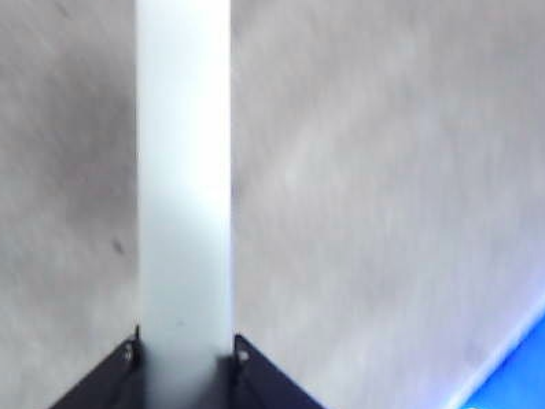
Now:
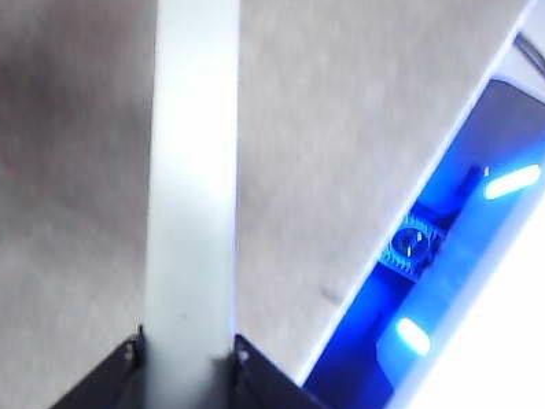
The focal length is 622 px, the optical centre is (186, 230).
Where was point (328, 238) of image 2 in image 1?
[480, 303]
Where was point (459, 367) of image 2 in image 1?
out of view
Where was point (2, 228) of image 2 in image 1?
hidden
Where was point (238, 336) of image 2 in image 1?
on the gripper
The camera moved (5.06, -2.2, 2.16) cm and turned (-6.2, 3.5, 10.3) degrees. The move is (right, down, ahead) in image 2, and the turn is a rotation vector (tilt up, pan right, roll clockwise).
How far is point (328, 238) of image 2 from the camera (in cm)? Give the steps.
Same point in image 1: (480, 303)
Lens distortion: small
Corrected for the turn = (480, 303) rotated by (6.2, -3.5, -10.3) degrees = (436, 186)
Shift in x = 436 - 328 = 108 px
Pixels from centre = 436 - 186 = 250 px
Depth = (focal length * move right - pixels from centre * move ahead) / shift = (622 * 5.06 - 250 * 2.16) / 108 = (3147.32 - 540) / 108 = 2607.32 / 108 = 24.1 cm
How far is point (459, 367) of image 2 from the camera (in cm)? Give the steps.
Same point in image 1: out of view, so can't triangulate
Depth by eye: about 25.0 cm
